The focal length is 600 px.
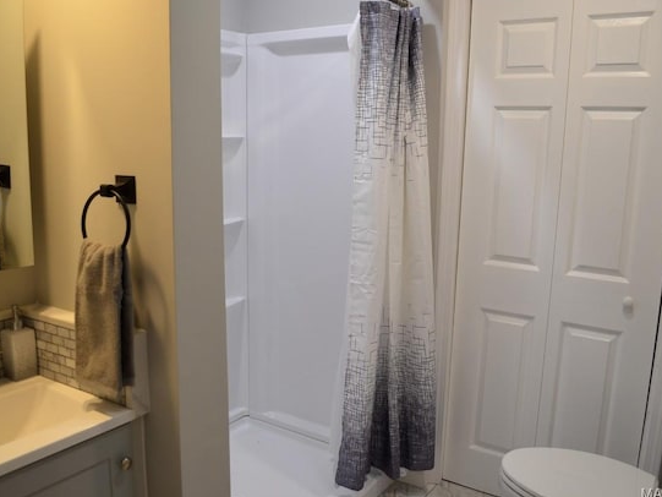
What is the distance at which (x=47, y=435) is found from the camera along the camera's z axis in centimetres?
132

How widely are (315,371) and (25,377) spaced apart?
155 cm

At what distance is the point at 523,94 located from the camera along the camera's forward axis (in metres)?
2.28

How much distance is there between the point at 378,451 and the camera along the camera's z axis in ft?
7.97

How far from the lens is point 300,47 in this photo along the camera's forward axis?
2.76 meters

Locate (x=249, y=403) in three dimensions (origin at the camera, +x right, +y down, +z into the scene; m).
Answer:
(-0.44, 0.82, 3.16)

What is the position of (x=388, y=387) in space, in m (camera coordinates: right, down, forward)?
(0.23, 0.55, 2.35)

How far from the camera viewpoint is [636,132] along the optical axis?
210cm

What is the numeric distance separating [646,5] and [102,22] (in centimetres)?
174

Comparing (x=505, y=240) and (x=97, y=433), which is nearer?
(x=97, y=433)

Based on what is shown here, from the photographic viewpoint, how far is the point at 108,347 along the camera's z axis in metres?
1.40

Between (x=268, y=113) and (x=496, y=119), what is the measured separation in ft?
3.67

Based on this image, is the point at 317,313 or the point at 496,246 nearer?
the point at 496,246

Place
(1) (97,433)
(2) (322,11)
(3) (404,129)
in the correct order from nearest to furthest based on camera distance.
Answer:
(1) (97,433) → (3) (404,129) → (2) (322,11)

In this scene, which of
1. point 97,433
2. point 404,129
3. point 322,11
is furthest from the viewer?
point 322,11

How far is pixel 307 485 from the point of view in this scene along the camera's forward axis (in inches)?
101

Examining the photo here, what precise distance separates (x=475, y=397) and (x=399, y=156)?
1085 millimetres

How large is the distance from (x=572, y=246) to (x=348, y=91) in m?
1.17

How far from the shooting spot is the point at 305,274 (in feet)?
9.60

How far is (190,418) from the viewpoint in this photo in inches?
58.1

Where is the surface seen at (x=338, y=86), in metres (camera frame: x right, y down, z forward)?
(0.03, -0.74, 2.71)

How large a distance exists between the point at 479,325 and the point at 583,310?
41cm
